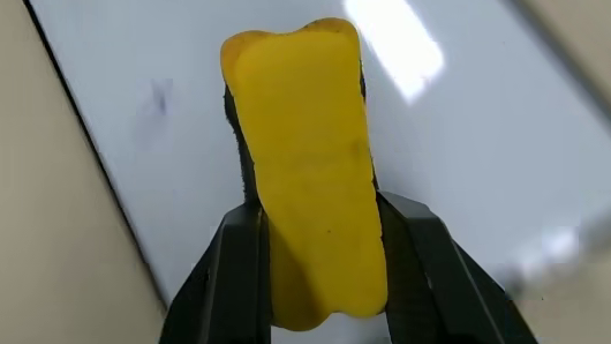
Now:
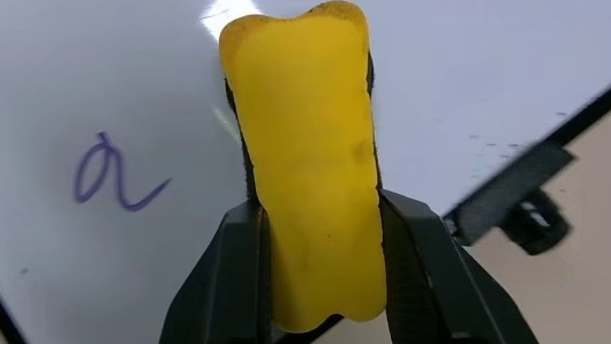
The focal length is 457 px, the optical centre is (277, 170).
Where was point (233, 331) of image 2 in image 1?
on the gripper
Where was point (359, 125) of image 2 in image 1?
moved
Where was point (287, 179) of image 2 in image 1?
moved
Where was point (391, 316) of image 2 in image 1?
on the gripper
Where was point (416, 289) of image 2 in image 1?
on the gripper
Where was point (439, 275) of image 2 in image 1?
on the gripper
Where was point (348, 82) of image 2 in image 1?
moved
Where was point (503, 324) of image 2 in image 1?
on the gripper
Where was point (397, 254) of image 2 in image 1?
on the gripper
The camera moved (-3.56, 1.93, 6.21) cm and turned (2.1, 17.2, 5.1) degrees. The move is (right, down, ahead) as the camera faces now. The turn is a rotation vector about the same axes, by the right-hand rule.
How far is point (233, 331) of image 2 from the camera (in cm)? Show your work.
Same point in image 1: it moves with the camera, so can't triangulate
Depth: about 6.3 cm
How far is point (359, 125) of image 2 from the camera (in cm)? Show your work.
Same point in image 1: it moved, so can't triangulate
Depth: about 9.1 cm
